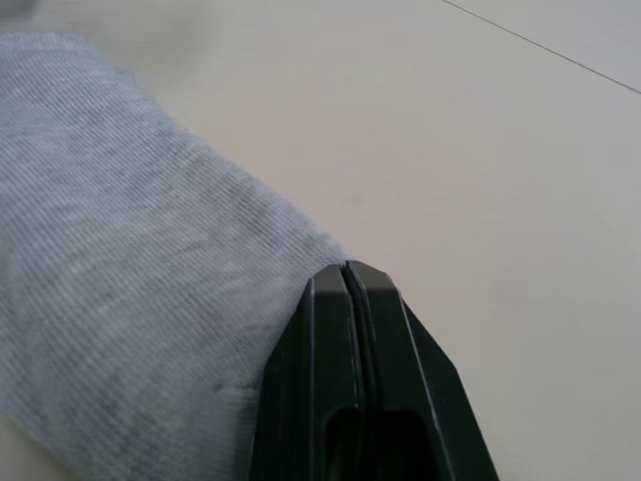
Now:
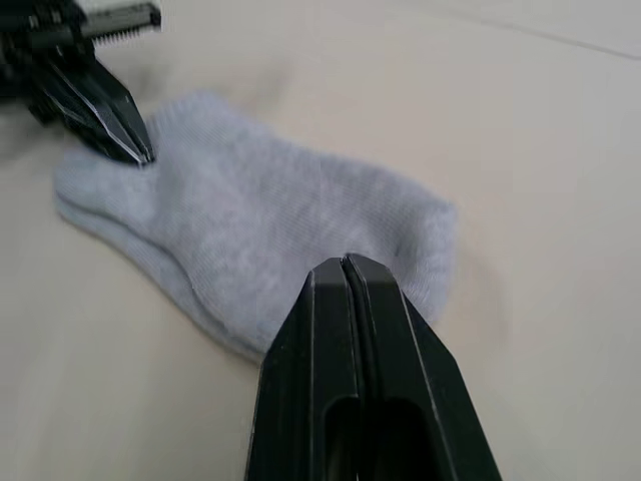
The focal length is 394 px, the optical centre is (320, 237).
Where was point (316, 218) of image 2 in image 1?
[220, 205]
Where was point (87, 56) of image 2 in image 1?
out of view
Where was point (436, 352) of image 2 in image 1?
on the gripper
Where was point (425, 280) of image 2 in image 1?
hidden
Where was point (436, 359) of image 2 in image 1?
on the gripper
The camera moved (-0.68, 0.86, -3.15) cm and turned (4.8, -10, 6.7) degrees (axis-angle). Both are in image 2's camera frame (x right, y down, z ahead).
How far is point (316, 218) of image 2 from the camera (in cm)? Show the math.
Match in image 1: (220, 205)
Lens distortion: small
Without the rotation = (220, 205) rotated by (-4.8, 10, -6.7) degrees = (290, 246)
Disparity in y = 246 - 218 = 28 px
Pixels from centre = 246 - 237 = 9 px
Depth = (focal length · move down - pixels from centre · move ahead) / disparity = (394 · 0.86 - 9 · (-3.15)) / 28 = (338.84 - (-28.35)) / 28 = 367.19 / 28 = 13.1 cm
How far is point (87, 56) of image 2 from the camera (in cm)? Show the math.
Match in image 1: out of view, so can't triangulate
Depth ≈ 19.2 cm
